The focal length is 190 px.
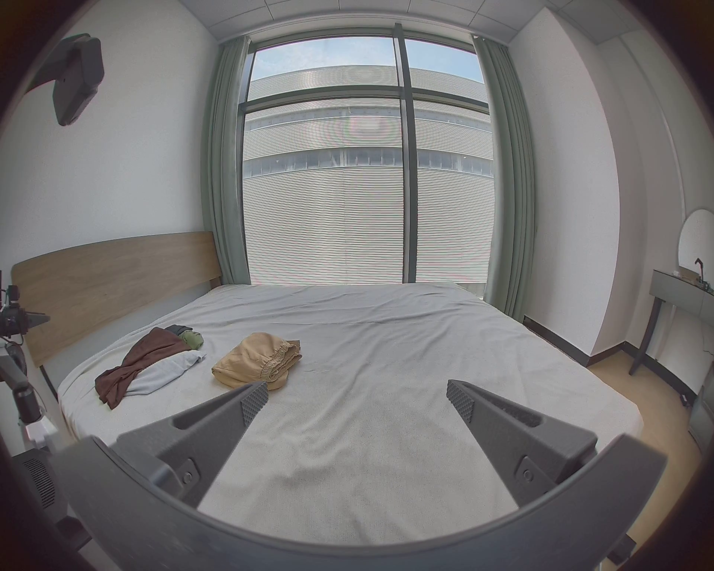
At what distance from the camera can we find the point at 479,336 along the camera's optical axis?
67.8 cm

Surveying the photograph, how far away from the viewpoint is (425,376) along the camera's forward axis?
0.50m

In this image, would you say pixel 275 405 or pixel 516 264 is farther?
pixel 516 264

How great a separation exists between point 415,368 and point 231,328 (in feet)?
2.56

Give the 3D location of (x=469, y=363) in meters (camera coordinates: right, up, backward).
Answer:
(0.354, -0.242, -0.526)

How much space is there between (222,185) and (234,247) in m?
0.51

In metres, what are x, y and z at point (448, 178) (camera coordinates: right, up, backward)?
(0.730, 0.846, -1.325)

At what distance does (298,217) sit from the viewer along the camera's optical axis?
1.50 m

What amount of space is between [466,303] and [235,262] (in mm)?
1711

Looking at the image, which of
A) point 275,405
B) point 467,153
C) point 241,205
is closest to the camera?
point 275,405

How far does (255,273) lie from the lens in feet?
5.23

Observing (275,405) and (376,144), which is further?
(376,144)

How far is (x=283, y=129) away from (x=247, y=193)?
0.64 metres

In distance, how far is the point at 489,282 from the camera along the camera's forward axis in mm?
1402

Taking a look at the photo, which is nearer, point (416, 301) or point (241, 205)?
point (416, 301)

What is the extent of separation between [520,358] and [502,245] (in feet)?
3.79

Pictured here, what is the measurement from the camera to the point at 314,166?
140.6cm

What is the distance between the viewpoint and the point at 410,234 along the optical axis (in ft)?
4.66

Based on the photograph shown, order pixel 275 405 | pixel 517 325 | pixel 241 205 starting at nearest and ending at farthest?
pixel 275 405
pixel 517 325
pixel 241 205

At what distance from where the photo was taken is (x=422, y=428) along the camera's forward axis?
334 millimetres

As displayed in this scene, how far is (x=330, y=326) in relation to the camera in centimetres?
81.0

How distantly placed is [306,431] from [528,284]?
74.93 inches

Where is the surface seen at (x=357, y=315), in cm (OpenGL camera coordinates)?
(0.6, -14.4, -91.6)
